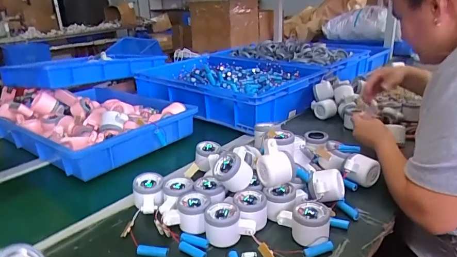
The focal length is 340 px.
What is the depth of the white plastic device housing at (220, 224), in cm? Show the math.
Opposite edges: (222, 201), (222, 248)
True span: about 7.7 cm
Apparent span = 248 - 201 = 47 px
Distance from the camera = focal length * true span / apparent span = 340 * 7.7 / 47 = 55.7 cm
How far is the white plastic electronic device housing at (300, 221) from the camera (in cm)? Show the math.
Opposite edges: (277, 221), (330, 221)
True span: about 8.8 cm
Apparent span = 330 - 277 = 53 px
Distance from the camera = focal length * true span / apparent span = 340 * 8.8 / 53 = 56.5 cm
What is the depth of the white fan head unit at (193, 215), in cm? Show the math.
Opposite edges: (193, 191), (193, 234)
True span: about 7.6 cm
Apparent span = 234 - 191 = 43 px
Distance from the camera = focal length * true span / apparent span = 340 * 7.6 / 43 = 60.1 cm
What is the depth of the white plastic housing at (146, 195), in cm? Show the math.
Opposite edges: (147, 172), (147, 213)
True span: about 8.0 cm
Apparent span = 213 - 172 = 41 px
Distance from the camera = focal length * true span / apparent span = 340 * 8.0 / 41 = 66.3 cm
